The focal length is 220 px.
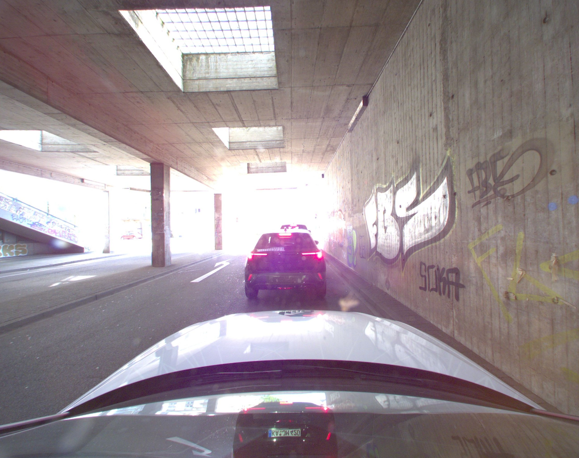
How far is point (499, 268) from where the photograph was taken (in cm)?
216

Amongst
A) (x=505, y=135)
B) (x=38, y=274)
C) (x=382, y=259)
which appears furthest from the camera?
(x=38, y=274)

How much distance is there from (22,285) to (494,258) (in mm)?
11082

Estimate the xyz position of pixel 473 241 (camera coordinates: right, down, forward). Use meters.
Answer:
(2.05, 0.16, 2.47)

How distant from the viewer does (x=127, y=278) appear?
21.3 ft

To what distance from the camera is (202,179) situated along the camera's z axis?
1232 centimetres

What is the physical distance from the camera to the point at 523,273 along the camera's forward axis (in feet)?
6.32

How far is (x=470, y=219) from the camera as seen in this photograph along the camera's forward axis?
8.20 ft

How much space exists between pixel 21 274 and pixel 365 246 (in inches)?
512

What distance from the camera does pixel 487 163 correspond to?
226 centimetres

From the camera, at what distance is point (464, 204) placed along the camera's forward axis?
257cm

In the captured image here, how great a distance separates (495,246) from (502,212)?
347mm

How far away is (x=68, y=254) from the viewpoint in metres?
14.7

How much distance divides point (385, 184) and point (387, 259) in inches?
63.2

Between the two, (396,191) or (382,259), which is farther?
(382,259)

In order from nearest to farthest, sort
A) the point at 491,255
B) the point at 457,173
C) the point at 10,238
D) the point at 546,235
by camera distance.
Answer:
the point at 546,235 < the point at 491,255 < the point at 457,173 < the point at 10,238

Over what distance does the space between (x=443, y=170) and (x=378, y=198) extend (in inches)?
87.5

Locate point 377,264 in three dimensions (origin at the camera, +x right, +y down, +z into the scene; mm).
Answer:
(2030, 869, 5218)

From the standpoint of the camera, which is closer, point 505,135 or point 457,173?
point 505,135

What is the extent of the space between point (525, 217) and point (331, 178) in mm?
9361

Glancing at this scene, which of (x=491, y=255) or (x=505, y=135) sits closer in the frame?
(x=505, y=135)

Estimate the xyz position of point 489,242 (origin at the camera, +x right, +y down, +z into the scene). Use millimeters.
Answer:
(2053, 150, 2267)

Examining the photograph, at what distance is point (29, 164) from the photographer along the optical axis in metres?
10.7
